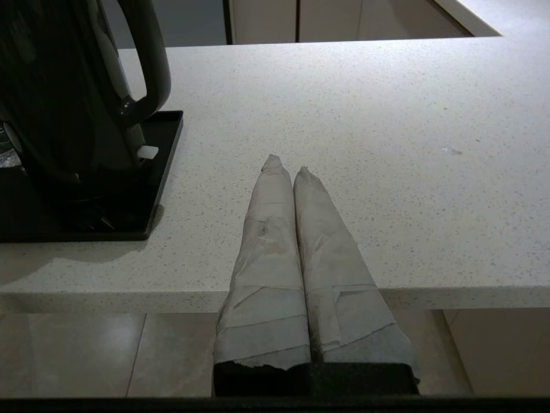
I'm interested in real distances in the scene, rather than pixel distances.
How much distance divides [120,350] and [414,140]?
1.05 meters

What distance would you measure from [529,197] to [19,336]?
1387mm

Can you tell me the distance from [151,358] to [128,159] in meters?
0.89

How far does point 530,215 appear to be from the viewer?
0.40m

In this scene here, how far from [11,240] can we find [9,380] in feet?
3.22

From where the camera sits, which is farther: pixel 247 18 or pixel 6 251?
pixel 247 18

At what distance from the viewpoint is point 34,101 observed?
32.4 centimetres

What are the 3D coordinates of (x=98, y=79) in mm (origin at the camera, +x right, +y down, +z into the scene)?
(-165, -119, 339)

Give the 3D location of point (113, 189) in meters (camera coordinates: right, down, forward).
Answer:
(-0.180, -0.019, 0.405)

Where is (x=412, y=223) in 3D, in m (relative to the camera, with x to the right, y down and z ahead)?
(0.144, 0.018, 0.392)

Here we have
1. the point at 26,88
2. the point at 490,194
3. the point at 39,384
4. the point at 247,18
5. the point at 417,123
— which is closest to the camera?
the point at 26,88

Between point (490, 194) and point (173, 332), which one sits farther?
point (173, 332)

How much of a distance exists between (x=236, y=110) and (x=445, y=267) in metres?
0.36

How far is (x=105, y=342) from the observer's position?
1.13 meters

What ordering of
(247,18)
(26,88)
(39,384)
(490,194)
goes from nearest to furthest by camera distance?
1. (26,88)
2. (490,194)
3. (39,384)
4. (247,18)

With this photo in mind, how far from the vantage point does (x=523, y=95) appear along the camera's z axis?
22.75 inches

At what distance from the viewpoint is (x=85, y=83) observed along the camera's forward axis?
332mm

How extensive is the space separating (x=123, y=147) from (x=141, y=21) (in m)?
0.14

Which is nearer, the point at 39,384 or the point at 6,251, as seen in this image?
the point at 6,251

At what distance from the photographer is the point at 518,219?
0.40m

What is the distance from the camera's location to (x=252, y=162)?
0.47 metres

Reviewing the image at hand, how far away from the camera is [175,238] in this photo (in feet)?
1.24

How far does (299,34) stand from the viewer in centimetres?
180.1
